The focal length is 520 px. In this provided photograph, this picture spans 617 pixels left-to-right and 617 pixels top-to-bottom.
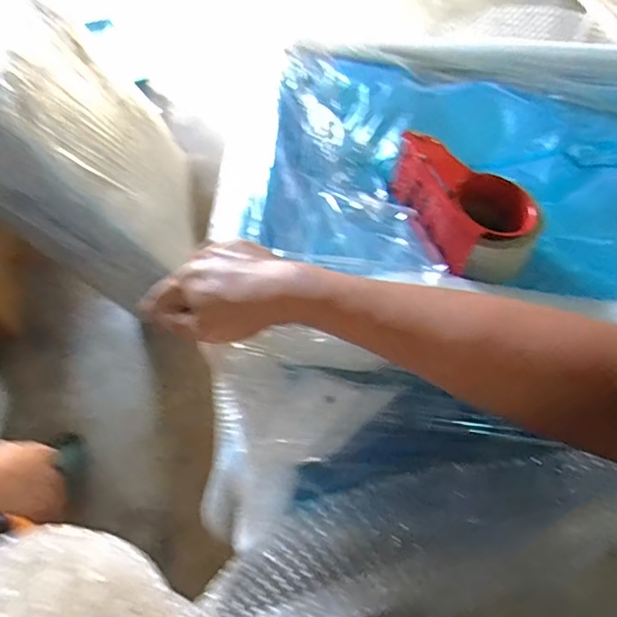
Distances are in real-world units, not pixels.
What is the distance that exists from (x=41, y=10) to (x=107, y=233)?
0.65 m

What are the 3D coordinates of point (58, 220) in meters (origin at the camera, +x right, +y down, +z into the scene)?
(-0.693, -0.242, 1.436)

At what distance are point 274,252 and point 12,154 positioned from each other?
41.91 inches

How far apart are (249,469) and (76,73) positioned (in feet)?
4.37

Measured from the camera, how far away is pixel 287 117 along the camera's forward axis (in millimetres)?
610

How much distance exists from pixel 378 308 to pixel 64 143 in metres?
1.23

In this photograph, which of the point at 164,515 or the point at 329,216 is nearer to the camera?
the point at 329,216

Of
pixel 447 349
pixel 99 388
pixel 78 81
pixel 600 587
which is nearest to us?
pixel 447 349

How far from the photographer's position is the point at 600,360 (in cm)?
31.1

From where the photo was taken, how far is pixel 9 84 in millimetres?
1218

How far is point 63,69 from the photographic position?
1.45 m

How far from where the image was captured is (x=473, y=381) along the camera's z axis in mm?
356

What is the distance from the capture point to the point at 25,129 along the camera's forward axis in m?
1.22

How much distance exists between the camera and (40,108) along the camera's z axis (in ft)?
4.09

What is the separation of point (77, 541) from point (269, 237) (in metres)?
0.30

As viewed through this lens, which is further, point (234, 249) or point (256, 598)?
point (234, 249)

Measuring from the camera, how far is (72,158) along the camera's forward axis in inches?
52.30

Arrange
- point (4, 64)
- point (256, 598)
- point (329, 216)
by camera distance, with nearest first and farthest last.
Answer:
1. point (256, 598)
2. point (329, 216)
3. point (4, 64)

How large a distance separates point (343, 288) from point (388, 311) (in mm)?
38

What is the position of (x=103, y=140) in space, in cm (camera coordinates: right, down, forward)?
(-58.9, -48.4, 149.1)

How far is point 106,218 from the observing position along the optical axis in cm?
148.0

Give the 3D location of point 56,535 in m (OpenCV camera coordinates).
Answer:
(-0.153, 0.138, 0.316)

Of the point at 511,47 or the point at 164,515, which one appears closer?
the point at 511,47
